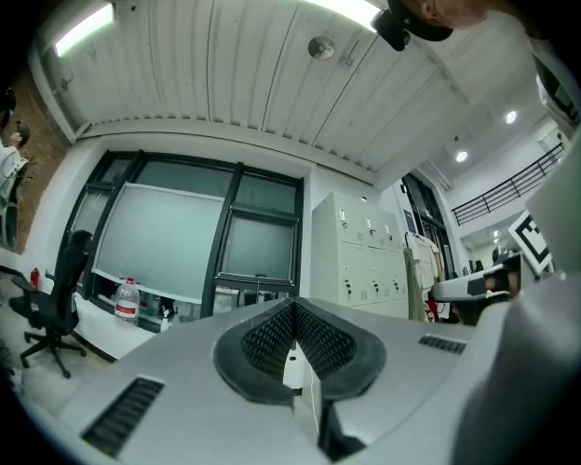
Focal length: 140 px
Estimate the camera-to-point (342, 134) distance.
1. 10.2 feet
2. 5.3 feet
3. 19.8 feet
2
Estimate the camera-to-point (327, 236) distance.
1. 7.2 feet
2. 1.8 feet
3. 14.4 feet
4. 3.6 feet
4
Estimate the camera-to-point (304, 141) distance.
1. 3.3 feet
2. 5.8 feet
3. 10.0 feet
2
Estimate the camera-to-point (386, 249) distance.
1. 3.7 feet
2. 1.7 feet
1
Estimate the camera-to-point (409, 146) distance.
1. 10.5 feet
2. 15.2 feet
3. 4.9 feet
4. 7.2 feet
3
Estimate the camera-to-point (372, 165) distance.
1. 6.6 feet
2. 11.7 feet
1
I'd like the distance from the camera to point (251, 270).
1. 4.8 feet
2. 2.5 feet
1
